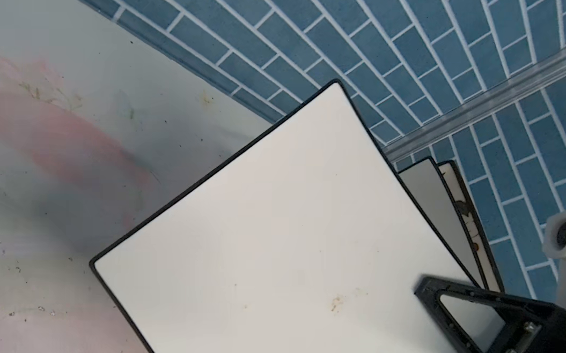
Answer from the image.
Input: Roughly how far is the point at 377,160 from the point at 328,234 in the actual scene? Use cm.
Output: 6.0
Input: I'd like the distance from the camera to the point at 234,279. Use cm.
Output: 22.5
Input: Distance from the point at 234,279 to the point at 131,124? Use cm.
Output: 27.1
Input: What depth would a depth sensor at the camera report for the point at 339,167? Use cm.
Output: 26.0
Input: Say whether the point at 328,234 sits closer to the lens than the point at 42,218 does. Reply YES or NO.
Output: YES
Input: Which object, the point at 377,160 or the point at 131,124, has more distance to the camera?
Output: point at 131,124
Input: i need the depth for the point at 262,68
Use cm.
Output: 63.2
